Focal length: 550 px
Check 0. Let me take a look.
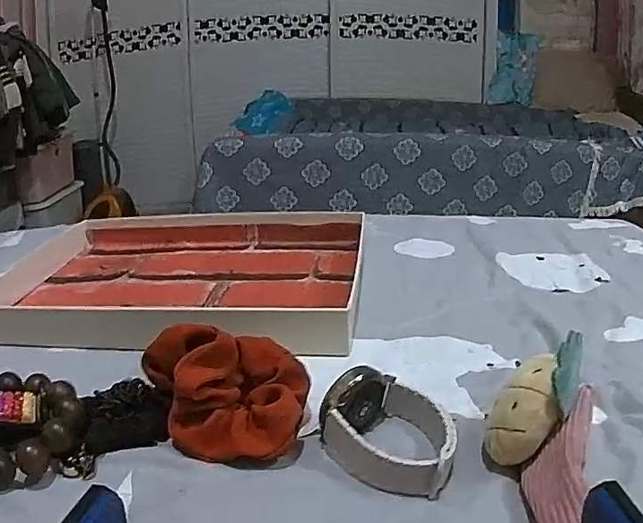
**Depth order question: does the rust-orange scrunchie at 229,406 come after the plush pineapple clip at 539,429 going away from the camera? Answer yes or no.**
Yes

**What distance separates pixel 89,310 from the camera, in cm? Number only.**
38

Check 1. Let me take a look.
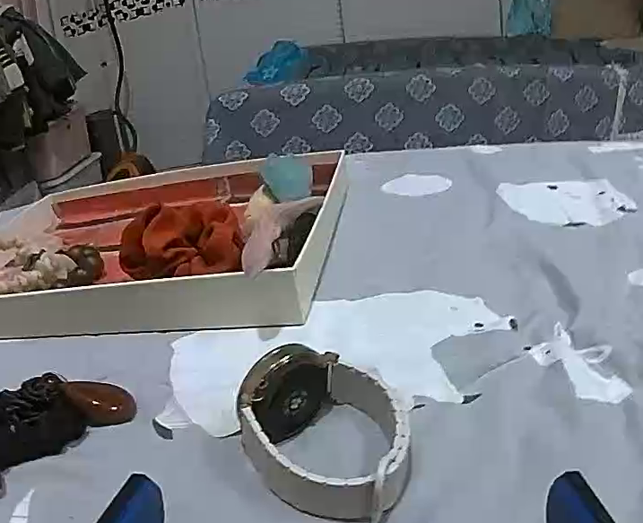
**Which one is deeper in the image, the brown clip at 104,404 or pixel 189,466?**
brown clip at 104,404

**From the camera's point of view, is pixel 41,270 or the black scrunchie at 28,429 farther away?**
pixel 41,270

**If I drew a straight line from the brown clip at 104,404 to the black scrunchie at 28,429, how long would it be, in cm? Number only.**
4

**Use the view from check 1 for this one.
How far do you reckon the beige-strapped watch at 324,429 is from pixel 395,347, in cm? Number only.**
6

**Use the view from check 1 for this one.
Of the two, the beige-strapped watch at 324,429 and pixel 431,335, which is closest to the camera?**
beige-strapped watch at 324,429

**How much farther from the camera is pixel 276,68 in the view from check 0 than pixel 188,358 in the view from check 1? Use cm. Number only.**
324

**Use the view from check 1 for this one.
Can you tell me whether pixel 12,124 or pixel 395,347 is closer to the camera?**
pixel 395,347

